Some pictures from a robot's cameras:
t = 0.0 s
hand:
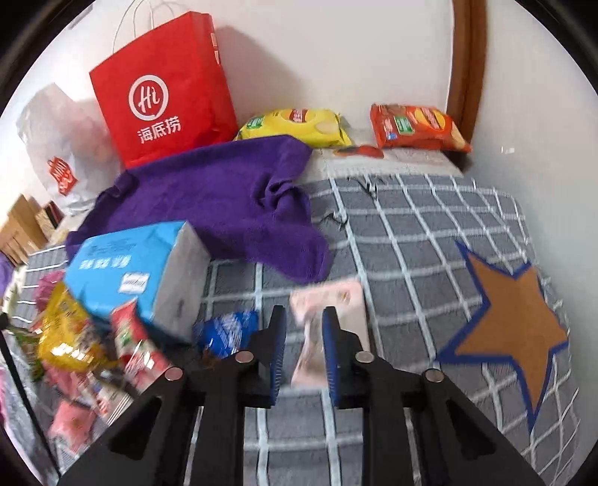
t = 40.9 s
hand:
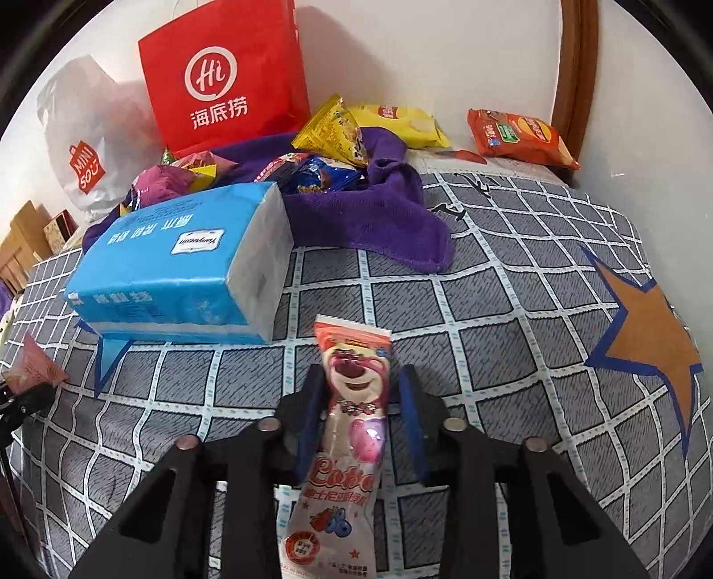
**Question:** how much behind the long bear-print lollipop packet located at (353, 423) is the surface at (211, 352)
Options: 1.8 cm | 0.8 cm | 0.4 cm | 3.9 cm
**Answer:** 3.9 cm

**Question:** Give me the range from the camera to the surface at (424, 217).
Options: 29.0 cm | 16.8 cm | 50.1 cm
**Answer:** 16.8 cm

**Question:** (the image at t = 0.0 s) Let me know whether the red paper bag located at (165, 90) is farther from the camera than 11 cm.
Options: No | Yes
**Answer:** Yes

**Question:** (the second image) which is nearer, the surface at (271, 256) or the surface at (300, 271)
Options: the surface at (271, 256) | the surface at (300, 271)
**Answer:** the surface at (271, 256)

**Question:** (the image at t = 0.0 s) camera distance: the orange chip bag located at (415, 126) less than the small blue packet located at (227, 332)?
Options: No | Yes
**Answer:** No

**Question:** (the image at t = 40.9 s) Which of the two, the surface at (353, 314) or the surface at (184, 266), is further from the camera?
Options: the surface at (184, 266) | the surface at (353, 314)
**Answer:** the surface at (353, 314)

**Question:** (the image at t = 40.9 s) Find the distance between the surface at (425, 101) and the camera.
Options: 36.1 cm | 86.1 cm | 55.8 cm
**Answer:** 36.1 cm

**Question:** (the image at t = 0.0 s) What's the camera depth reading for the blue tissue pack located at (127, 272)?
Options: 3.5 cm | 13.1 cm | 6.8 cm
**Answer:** 13.1 cm

